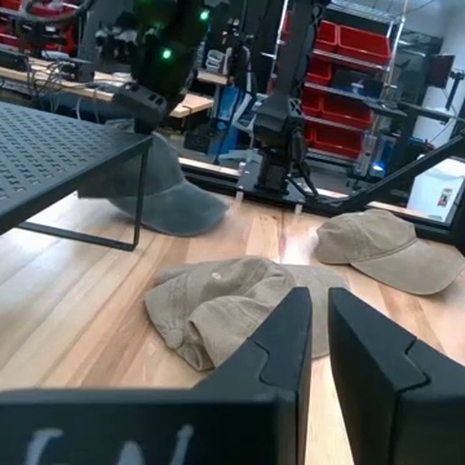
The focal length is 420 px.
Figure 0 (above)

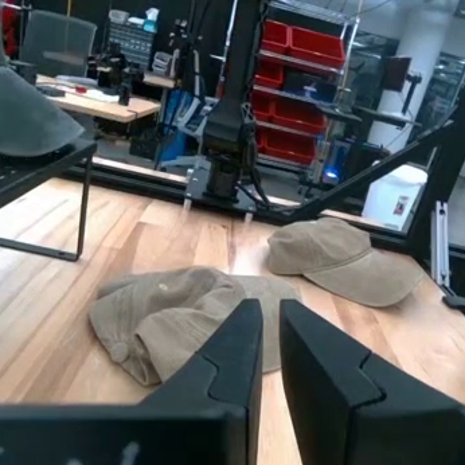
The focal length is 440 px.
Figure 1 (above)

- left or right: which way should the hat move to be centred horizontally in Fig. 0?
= left
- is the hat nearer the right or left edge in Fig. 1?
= right
